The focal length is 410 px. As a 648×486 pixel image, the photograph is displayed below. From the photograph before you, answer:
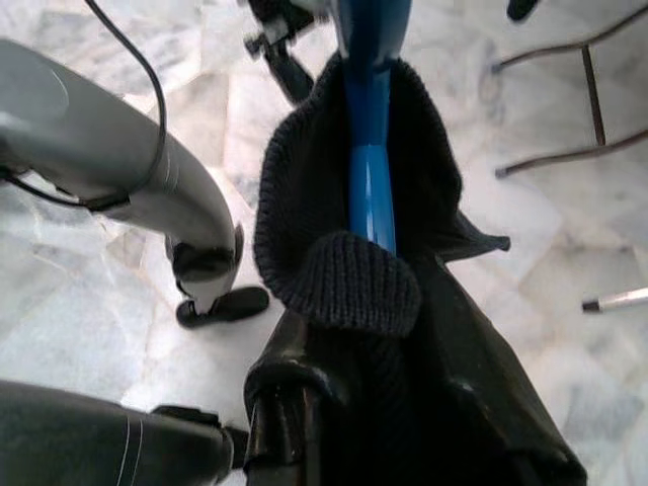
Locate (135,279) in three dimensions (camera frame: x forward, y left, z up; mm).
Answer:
(889, 412, -94)

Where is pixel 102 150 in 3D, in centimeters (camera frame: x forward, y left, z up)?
(29.9, 16.3, 6.4)

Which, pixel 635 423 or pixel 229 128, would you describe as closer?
pixel 635 423

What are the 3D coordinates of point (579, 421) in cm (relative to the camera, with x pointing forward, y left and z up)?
(82.4, -52.1, -37.6)

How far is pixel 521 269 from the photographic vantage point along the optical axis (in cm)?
95.8

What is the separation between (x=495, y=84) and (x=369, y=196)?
52.38 inches

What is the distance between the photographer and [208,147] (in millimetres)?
1059

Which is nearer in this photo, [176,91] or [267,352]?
[267,352]

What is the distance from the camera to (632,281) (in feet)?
3.154

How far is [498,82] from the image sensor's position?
1235mm

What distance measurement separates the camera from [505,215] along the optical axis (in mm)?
1020

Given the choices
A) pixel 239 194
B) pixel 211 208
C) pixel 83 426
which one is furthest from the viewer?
pixel 239 194

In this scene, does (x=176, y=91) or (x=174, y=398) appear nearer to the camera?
(x=174, y=398)

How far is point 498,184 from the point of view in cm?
105.9

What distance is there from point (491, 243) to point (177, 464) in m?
0.359

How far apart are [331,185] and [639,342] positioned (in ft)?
3.611

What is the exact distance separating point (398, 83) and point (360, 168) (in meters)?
0.019

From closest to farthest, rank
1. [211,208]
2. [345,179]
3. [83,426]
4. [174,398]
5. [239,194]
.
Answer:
[345,179]
[83,426]
[211,208]
[174,398]
[239,194]

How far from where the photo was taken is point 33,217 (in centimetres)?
94.3

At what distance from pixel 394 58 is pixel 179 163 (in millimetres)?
330

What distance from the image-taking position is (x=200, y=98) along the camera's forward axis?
1.134 m

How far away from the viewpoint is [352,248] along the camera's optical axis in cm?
6.6
